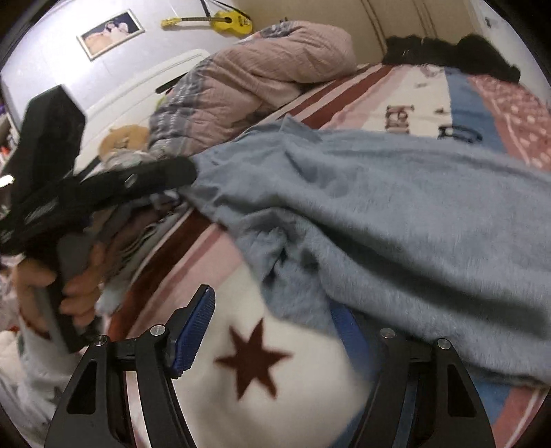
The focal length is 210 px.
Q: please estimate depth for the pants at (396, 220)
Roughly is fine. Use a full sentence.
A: Relative to the camera, the pants at (396, 220) sit at a depth of 103 millimeters.
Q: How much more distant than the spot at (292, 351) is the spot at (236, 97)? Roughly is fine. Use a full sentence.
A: Compared with the spot at (292, 351), the spot at (236, 97) is farther from the lens by 391 millimeters.
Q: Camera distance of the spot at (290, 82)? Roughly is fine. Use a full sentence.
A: Measured from the camera, the spot at (290, 82) is 576 millimeters away.
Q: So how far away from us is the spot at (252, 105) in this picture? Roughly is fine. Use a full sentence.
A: The camera is separated from the spot at (252, 105) by 539 millimeters.
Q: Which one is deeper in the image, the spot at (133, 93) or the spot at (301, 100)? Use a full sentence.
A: As for the spot at (301, 100) and the spot at (133, 93), the farther away is the spot at (133, 93).
